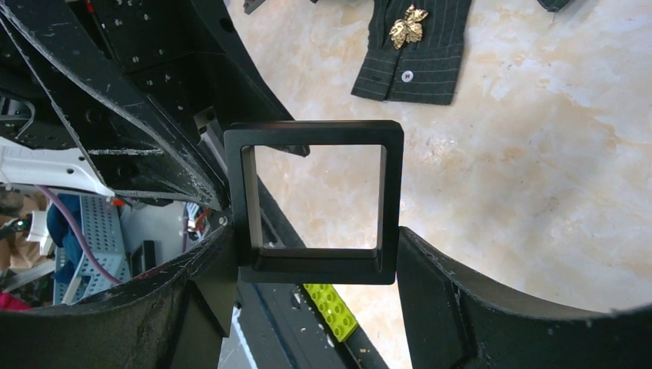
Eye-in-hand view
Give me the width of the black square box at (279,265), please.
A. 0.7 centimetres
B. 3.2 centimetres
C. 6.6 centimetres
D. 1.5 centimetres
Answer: C. 6.6 centimetres
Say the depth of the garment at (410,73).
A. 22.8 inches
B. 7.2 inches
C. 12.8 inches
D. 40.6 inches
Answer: C. 12.8 inches
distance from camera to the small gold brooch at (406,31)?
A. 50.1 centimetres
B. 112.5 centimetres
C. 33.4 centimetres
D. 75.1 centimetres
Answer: C. 33.4 centimetres
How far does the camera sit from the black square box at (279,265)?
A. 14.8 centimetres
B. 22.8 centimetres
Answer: A. 14.8 centimetres
